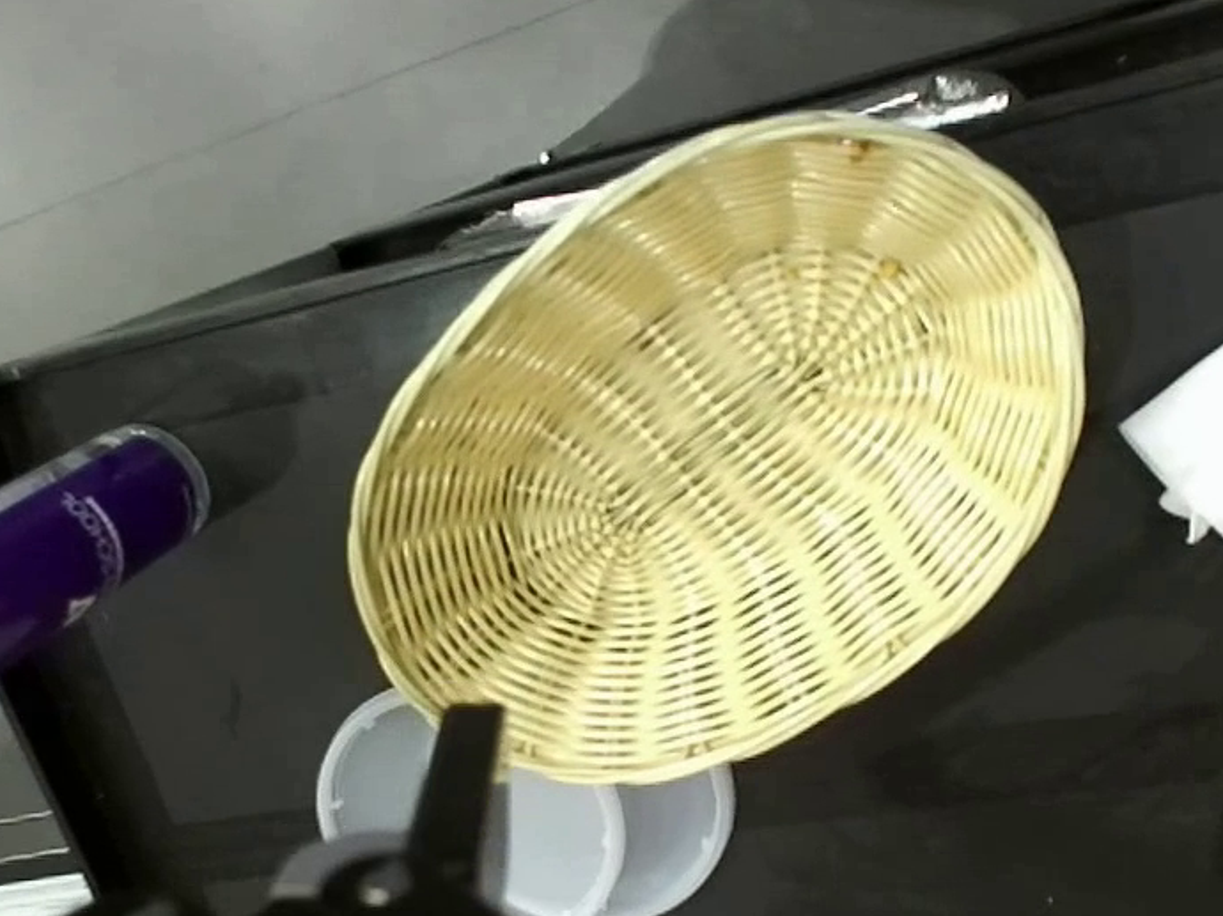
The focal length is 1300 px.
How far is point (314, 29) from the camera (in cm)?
121.3
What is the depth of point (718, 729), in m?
0.418
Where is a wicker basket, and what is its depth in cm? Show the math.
Position in the image: (718, 465)
Endpoints: (413, 699), (1035, 205)
Span in the image = sqrt((1035 - 413)**2 + (699 - 205)**2) = 794 px
True span ~ 23.9 cm
Distance = focal length * true span / span in the image = 1300 * 23.9 / 794 = 39.1 cm
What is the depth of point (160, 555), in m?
0.453
